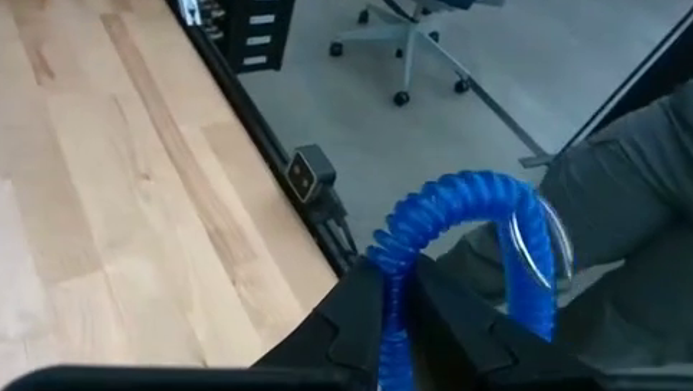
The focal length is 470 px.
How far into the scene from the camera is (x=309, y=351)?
0.061 meters

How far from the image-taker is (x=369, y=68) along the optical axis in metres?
2.295

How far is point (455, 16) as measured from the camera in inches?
110.32

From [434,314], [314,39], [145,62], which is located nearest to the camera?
[434,314]

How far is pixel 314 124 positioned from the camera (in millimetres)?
1920

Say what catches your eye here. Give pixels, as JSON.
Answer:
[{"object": "blue spring keychain", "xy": [469, 239]}]

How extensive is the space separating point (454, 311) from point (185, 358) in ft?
1.140

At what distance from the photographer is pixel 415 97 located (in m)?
2.263

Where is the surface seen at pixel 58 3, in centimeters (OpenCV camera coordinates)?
(-37.6, -25.0, 59.1)

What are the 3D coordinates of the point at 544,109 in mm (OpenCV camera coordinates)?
(1028, -445, 2429)

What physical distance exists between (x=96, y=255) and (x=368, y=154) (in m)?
1.551

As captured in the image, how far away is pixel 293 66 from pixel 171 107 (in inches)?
65.14

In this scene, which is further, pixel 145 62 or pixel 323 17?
pixel 323 17

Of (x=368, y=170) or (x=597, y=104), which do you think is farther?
(x=597, y=104)

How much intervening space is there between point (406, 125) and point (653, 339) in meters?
1.409

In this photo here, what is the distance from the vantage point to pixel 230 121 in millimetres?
554

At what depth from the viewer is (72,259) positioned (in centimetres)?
39.1

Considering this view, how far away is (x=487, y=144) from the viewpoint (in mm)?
2195
